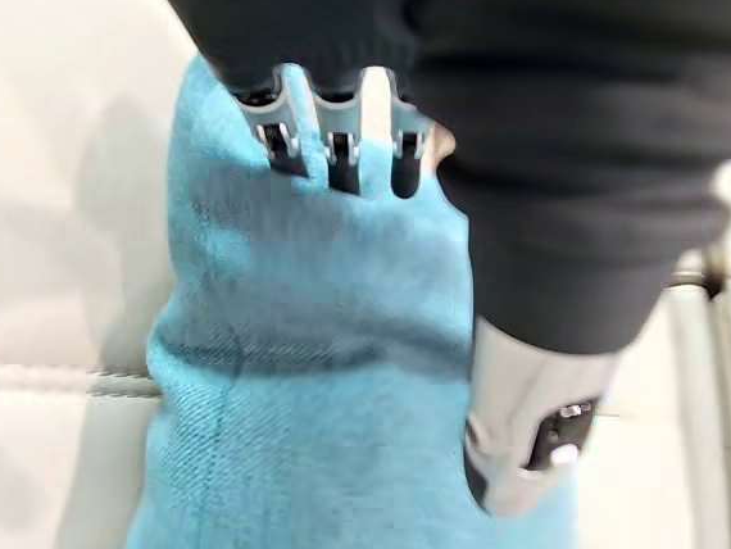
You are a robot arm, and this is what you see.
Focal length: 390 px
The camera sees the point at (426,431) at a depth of 135 mm.
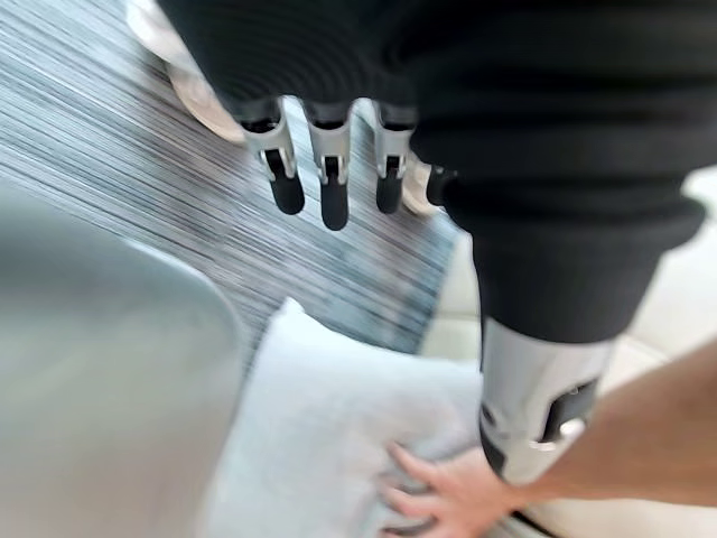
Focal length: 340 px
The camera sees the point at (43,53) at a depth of 441 mm.
